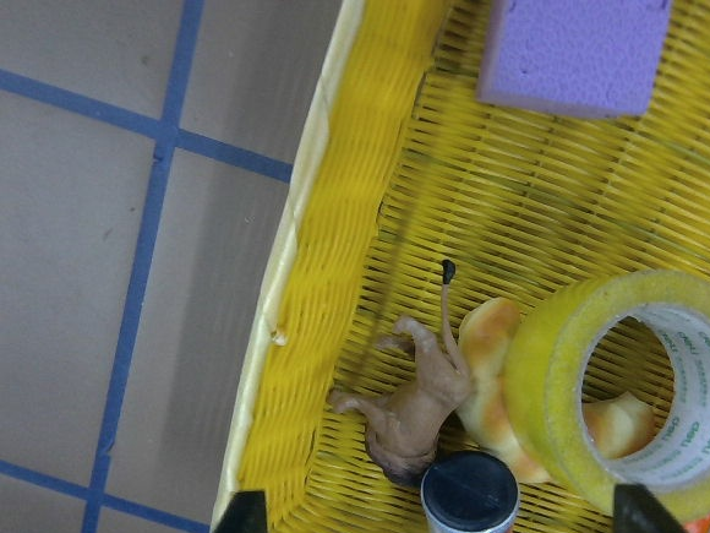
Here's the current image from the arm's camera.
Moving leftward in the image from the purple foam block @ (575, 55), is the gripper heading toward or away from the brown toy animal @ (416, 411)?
toward
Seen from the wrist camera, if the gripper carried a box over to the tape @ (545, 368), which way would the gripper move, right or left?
right
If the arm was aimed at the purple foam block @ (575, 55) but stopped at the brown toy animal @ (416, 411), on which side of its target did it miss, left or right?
left
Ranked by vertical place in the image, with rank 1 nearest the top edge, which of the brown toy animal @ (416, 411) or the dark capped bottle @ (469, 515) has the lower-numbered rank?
the brown toy animal
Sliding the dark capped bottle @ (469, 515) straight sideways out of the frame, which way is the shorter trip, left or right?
right
